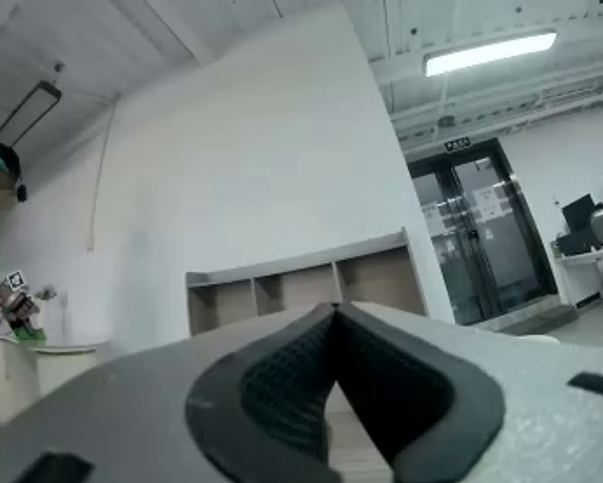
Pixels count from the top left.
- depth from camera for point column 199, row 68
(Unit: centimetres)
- Approximately 150.7 cm.
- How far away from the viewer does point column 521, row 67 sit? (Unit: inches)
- The depth is 73.5 in.
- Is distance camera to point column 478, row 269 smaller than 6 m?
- yes
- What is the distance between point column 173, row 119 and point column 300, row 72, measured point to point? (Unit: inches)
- They're about 34.7 in apart.
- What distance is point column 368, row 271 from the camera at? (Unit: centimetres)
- Depth: 98.2 cm.
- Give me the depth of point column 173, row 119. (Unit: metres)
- Around 1.487 m.
